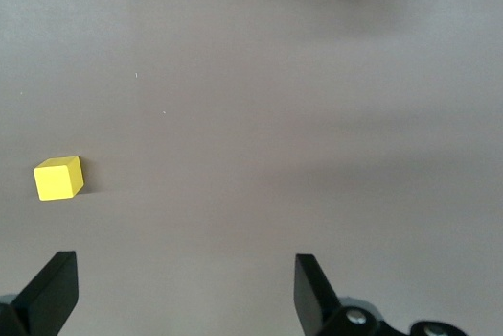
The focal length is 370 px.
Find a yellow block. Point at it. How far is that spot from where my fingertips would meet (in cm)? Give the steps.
Where the fingertips would meet: at (189, 263), depth: about 16.4 cm
Yellow block: at (59, 180), depth: about 51.7 cm
Ahead = object depth - fingertip depth = 51.7 - 16.4 = 35.3 cm
Right of the fingertips: about -20.5 cm
Down from the fingertips: about 1.3 cm
Total distance = sqrt(ahead^2 + right^2 + down^2) = sqrt(35.3^2 + (-20.5)^2 + 1.3^2) = 40.8 cm
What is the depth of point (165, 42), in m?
0.530
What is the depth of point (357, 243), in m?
0.595
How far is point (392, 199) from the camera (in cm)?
58.0
